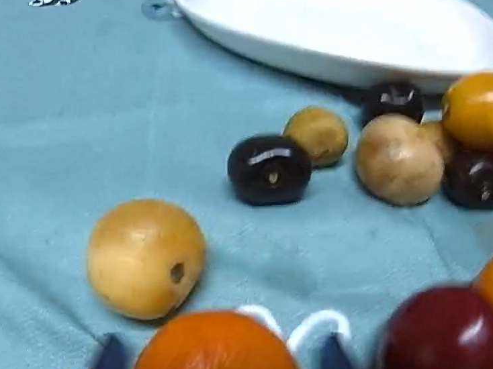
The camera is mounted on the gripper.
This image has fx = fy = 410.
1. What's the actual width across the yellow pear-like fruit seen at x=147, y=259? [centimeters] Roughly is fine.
Probably around 4 cm.
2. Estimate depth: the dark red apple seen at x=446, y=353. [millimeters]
Looks like 92 mm.
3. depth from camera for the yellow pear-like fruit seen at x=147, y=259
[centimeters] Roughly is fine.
Somewhere near 12 cm.
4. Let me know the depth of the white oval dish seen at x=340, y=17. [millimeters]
The white oval dish seen at x=340, y=17 sits about 294 mm away.
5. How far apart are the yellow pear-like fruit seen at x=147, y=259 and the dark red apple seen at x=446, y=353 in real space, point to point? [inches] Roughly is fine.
Around 3 in.
